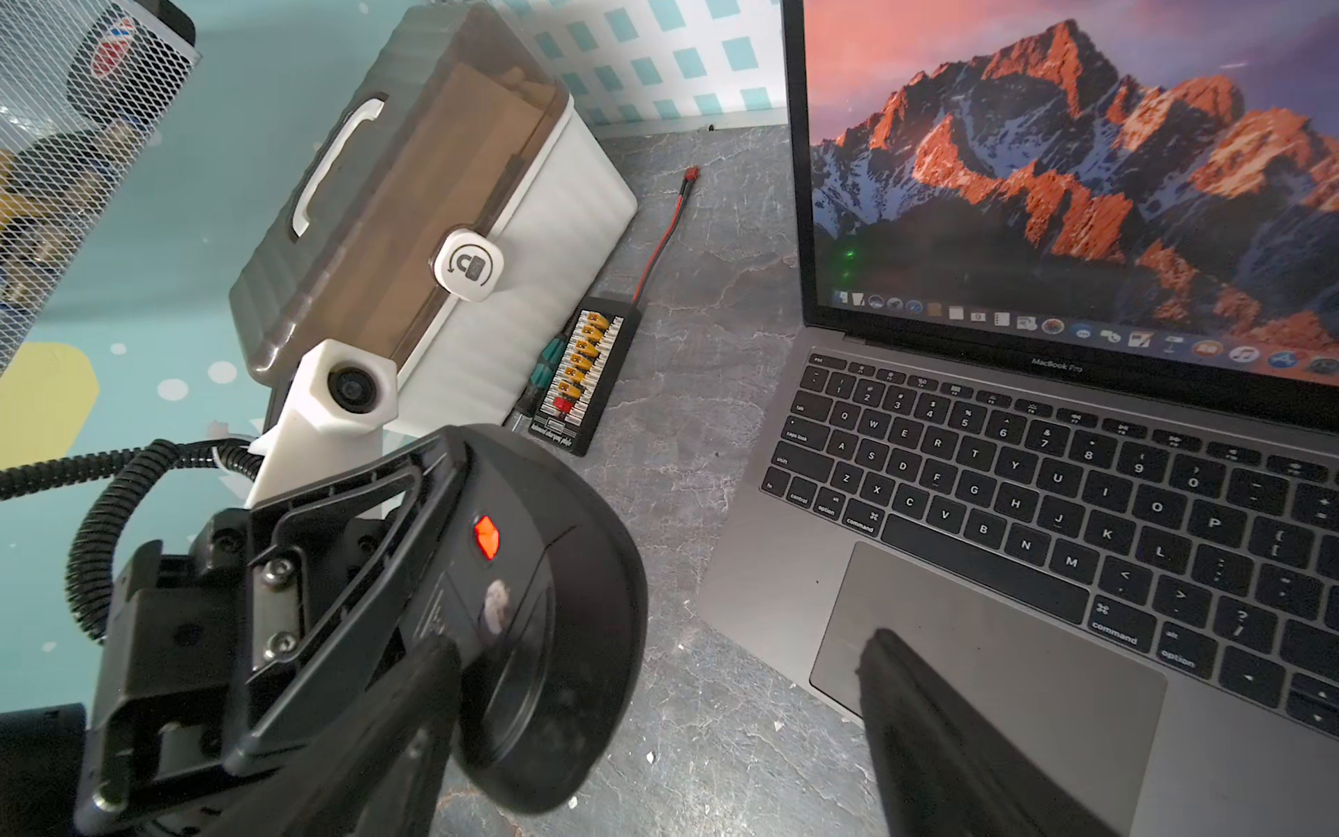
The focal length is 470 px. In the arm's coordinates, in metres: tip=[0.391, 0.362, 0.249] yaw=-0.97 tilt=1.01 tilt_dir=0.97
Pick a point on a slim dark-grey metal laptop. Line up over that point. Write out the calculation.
Slim dark-grey metal laptop: pixel (1043, 466)
Spot straight below the gripper: (661, 672)
Offset right in the picture ≈ 0.114 m
Offset up in the picture ≈ 0.090 m
Picture right, in the arm's axes = (cos(yaw), sin(yaw)) = (cos(-0.97), sin(-0.97)) = (0.565, -0.825)
Picture up, in the arm's axes = (-sin(yaw), cos(yaw)) = (0.825, 0.565)
Move = offset right × picture right + offset up × picture up = 0.114 × (0.565, -0.825) + 0.090 × (0.825, 0.565) = (0.139, -0.043) m
New position = tip + move = (0.391, 0.362) + (0.139, -0.043) = (0.530, 0.319) m
Length of the move = √(0.139² + (-0.043)²) = 0.145 m
Lined up to begin with (within 0.02 m)? 0.145 ≥ 0.02, so no
